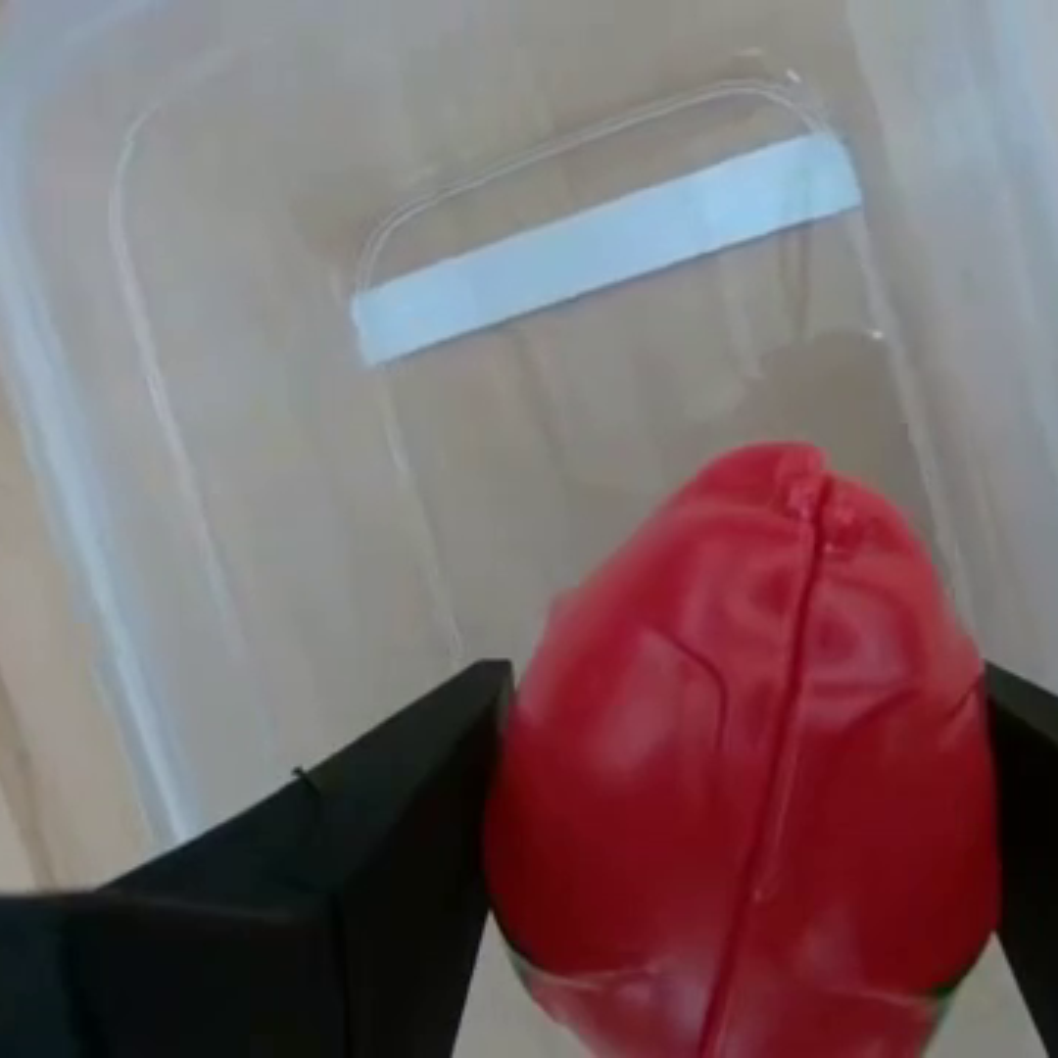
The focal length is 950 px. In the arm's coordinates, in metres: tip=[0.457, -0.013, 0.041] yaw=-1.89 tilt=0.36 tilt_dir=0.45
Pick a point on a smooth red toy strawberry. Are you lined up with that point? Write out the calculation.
Smooth red toy strawberry: at (747, 750)
Spot straight below the gripper: (721, 695)
Offset right in the picture: about 0.008 m
Offset up in the picture: about 0.005 m, ignoring height (the point only appears below the landing spot because of the viewpoint)
Picture right, in the arm's axes = (cos(yaw), sin(yaw)) = (cos(-1.89), sin(-1.89)) = (-0.314, -0.949)
Picture up, in the arm's axes = (-sin(yaw), cos(yaw)) = (0.949, -0.314)
Move = offset right * picture right + offset up * picture up = 0.008 * (-0.314, -0.949) + 0.005 * (0.949, -0.314) = (0.002, -0.009) m
Goal = tip + move = (0.457, -0.013) + (0.002, -0.009) = (0.459, -0.022) m
Distance to move = sqrt(0.002^2 + (-0.009)^2) = 0.009 m
Lined up (within 0.02 m)? 0.009 < 0.02, so yes
